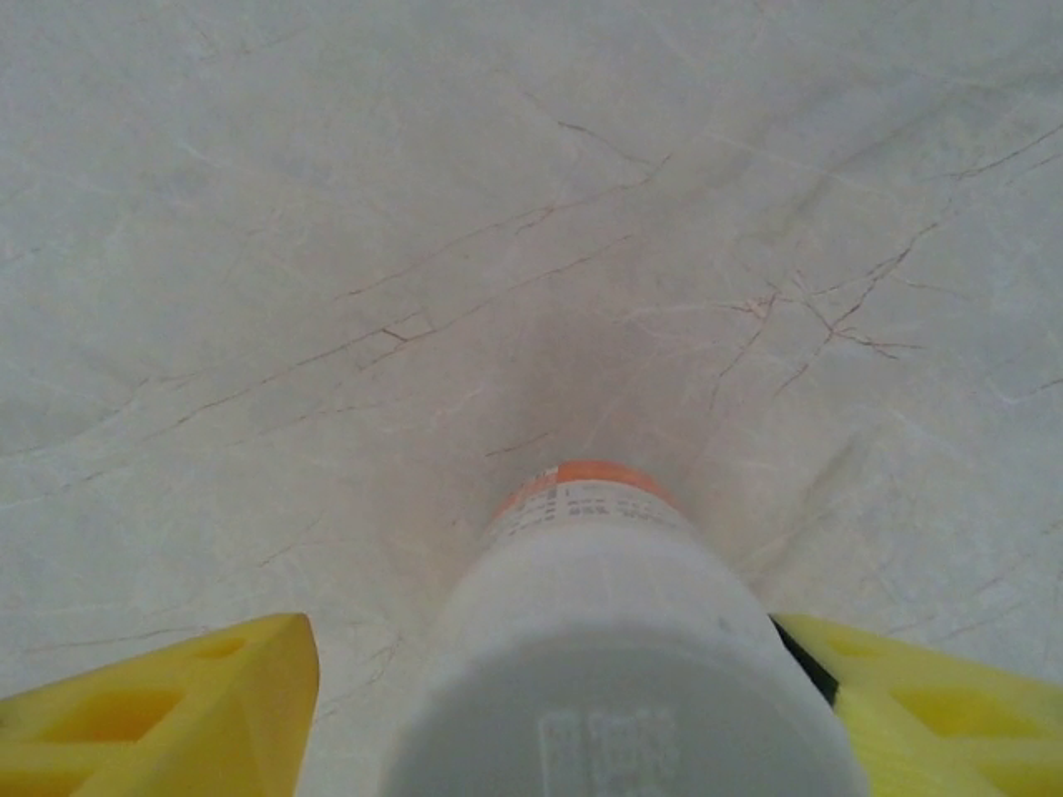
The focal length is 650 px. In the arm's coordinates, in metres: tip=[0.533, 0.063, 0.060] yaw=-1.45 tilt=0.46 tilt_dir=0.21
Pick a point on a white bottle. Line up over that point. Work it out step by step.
White bottle: at (600, 630)
Spot straight below the gripper: (534, 646)
Error right in the picture ≈ 0.007 m
Error up in the picture ≈ 0.014 m
Picture right, in the arm's axes = (cos(yaw), sin(yaw)) = (cos(-1.45), sin(-1.45)) = (0.121, -0.993)
Picture up, in the arm's axes = (-sin(yaw), cos(yaw)) = (0.993, 0.121)
Move = error right × picture right + error up × picture up = 0.007 × (0.121, -0.993) + 0.014 × (0.993, 0.121) = (0.015, -0.005) m
Goal = tip + move = (0.533, 0.063) + (0.015, -0.005) = (0.548, 0.058) m
Length of the move = √(0.015² + (-0.005)²) = 0.016 m
Lined up before the move (within 0.02 m)? 0.016 < 0.02, so yes
